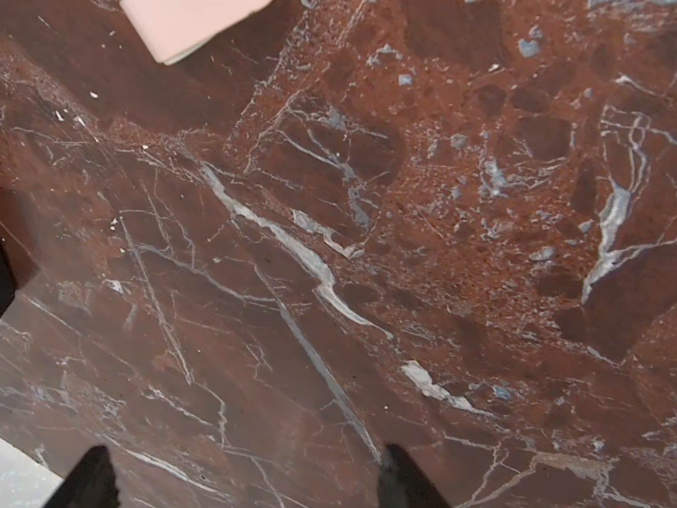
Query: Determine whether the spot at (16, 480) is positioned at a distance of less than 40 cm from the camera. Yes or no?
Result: No
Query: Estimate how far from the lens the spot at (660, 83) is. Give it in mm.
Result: 164 mm
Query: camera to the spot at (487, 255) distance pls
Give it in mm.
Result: 219 mm
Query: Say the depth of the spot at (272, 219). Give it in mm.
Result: 225 mm
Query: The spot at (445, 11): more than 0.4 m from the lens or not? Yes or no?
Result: No
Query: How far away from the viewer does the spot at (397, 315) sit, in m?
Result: 0.254 m
